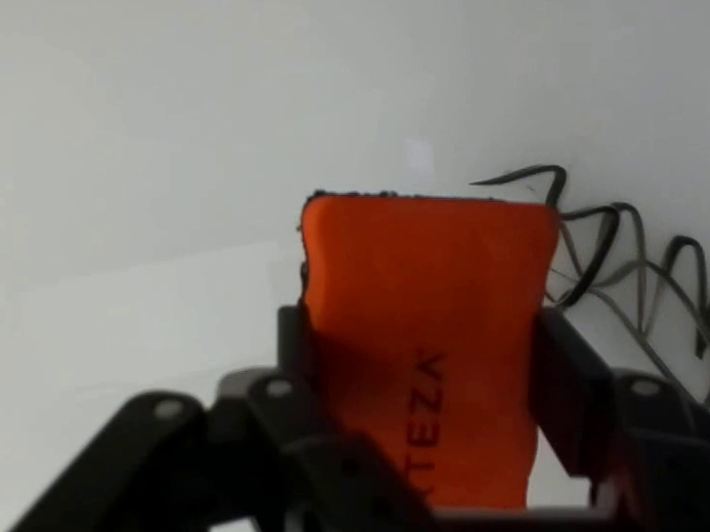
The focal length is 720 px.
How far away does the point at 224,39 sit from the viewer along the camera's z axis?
312 millimetres

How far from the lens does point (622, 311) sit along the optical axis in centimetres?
30.3

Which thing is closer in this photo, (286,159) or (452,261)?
(452,261)

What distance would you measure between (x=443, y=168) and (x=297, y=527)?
8.88 inches

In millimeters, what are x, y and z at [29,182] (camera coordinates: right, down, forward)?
(-138, -36, 293)

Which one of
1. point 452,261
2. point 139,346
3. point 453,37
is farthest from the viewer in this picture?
point 453,37

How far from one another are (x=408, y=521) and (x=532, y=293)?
0.081 metres

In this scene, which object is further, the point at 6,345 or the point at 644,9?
the point at 644,9

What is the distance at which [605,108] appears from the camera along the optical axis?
1.053ft

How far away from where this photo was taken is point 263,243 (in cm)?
29.1

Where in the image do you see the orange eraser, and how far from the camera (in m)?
(424, 287), 0.152 m

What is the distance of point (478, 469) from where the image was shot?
15.7 centimetres

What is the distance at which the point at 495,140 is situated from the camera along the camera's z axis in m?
0.313

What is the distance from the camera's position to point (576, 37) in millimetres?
326

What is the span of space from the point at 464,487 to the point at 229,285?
0.503 feet

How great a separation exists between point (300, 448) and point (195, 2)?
26.7cm

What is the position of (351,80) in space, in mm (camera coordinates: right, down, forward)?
(-2, -80, 312)

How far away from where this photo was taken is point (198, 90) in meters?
0.305
